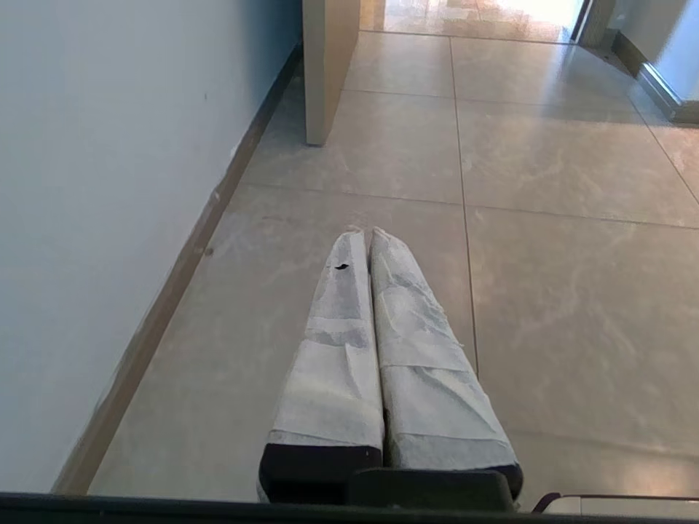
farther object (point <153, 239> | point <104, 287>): Point <153, 239>
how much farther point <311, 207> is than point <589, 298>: 17.4cm
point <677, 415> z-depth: 83.6cm
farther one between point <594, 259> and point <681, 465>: Point <594, 259>
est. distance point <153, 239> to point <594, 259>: 95.0cm
